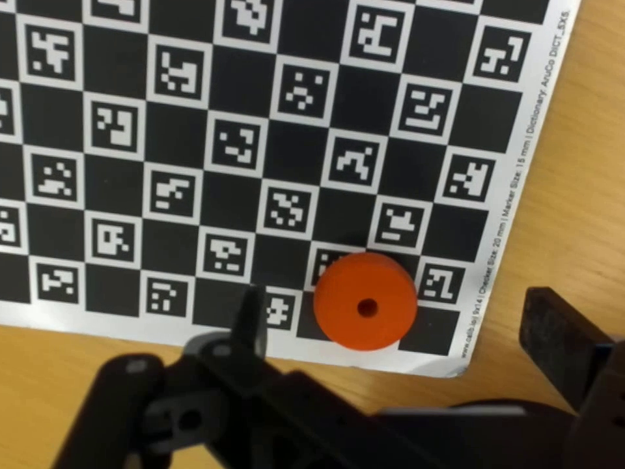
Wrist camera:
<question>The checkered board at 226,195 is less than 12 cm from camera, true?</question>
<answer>no</answer>
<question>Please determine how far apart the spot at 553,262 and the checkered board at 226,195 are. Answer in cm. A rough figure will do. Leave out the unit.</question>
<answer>12</answer>
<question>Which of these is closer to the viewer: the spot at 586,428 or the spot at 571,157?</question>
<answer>spot at 586,428</answer>
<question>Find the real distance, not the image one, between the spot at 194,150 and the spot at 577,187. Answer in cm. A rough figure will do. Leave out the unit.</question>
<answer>13</answer>
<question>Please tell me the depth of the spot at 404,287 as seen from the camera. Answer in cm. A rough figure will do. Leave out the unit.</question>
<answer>17</answer>
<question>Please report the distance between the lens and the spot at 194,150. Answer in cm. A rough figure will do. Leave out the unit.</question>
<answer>16</answer>
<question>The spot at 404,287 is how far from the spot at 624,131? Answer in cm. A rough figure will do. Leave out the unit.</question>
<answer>9</answer>
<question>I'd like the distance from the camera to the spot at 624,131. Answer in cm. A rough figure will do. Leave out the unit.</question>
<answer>16</answer>
